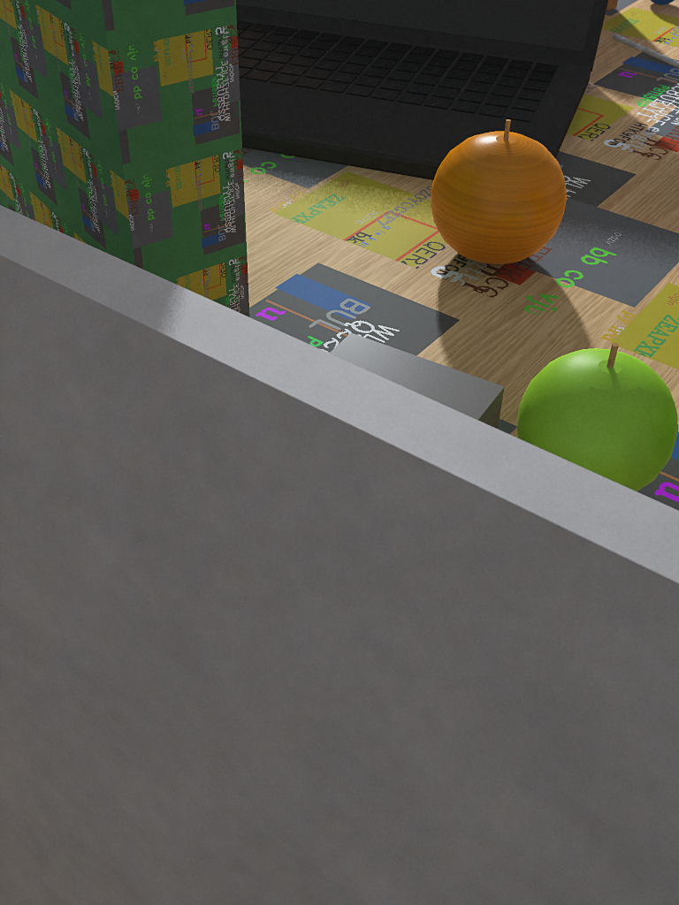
### Quick one: depth of the laptop at (409,76)?
731 mm

### Which is further into the scene, the spot at (184,114) or the spot at (609,304)?
the spot at (609,304)

### how far is the spot at (184,114) from the laptop at (409,76) in real life
380 mm

### does the spot at (220,171) exceed 200 mm in distance from the camera
yes

### What's the camera depth reading for the spot at (611,8)?
897 mm

